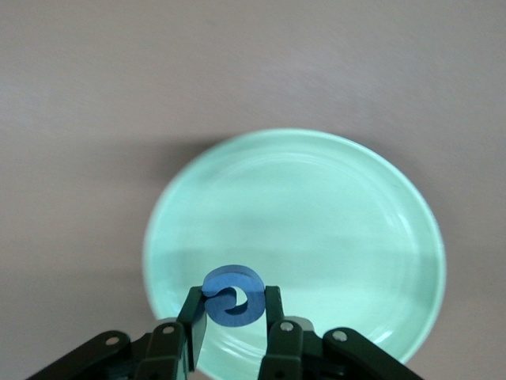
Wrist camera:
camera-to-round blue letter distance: 15.1 cm
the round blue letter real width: 2.9 cm
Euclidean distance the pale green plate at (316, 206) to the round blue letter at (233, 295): 9.2 cm
